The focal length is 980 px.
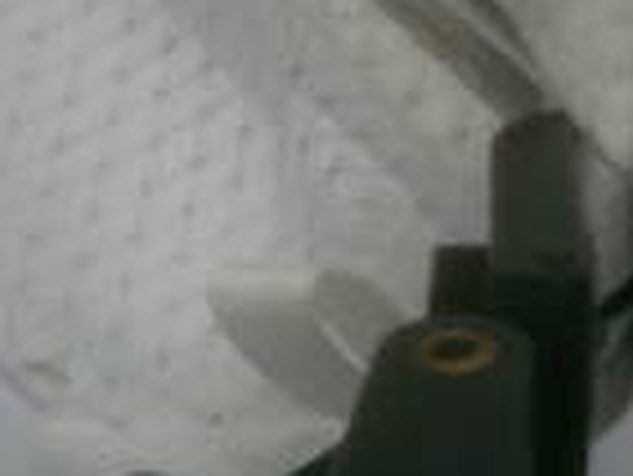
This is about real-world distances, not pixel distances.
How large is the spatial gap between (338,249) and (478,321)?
0.177 feet

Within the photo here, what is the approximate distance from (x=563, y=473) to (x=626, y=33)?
5.1 centimetres

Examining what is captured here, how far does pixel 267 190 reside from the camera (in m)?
0.14

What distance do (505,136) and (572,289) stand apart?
0.086 feet

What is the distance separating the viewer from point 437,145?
11.8cm

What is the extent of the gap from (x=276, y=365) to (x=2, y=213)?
43 mm

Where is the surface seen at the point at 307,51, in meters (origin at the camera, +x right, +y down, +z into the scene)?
(-0.001, -0.025, 0.131)

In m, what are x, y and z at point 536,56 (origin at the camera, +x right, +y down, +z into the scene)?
(0.025, -0.021, 0.109)

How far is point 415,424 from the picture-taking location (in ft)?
0.21

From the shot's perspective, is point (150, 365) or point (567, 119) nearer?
point (567, 119)

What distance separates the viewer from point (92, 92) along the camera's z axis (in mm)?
141

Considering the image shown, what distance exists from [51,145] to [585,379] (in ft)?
0.28

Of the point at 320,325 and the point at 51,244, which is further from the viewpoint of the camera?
the point at 51,244

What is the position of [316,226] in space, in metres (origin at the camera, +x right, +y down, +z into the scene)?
(0.000, -0.002, 0.128)

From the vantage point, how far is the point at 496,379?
6.7cm

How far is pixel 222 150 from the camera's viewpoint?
0.450 ft

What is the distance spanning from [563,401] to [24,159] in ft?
0.28

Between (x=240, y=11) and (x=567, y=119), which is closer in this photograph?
(x=567, y=119)

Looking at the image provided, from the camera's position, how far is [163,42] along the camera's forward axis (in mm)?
143

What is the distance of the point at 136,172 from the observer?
13.6 centimetres

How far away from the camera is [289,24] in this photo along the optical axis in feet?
0.43
